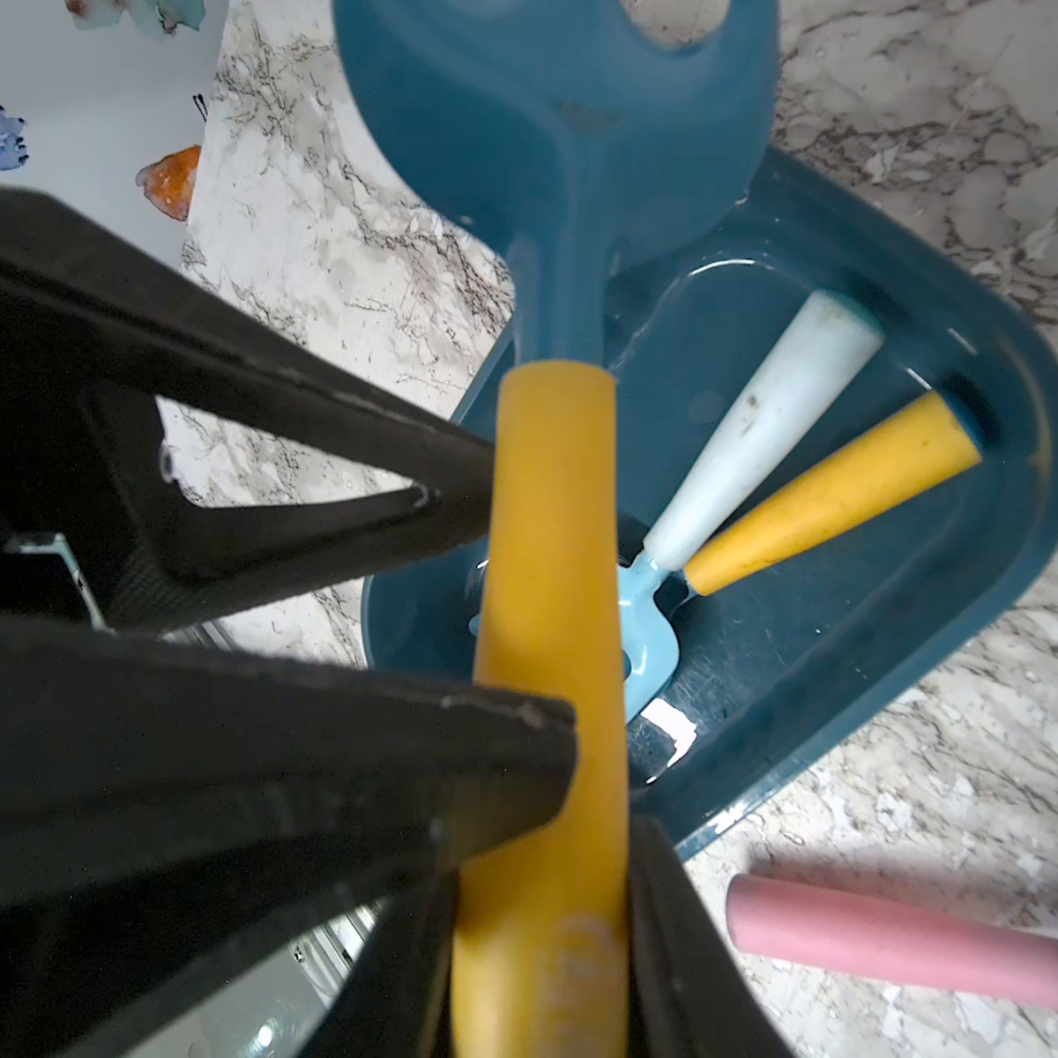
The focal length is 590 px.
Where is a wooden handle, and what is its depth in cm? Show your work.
Position in the image: (916, 450)
Endpoints: (810, 469), (843, 531)
Span in the image = sqrt((843 - 810)**2 + (531 - 469)**2) = 70 px
Real span ~ 2.2 cm
Depth = focal length * real span / span in the image = 590 * 2.2 / 70 = 18.5 cm
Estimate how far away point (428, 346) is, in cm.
32.6
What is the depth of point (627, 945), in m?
0.07
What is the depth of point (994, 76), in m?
0.18
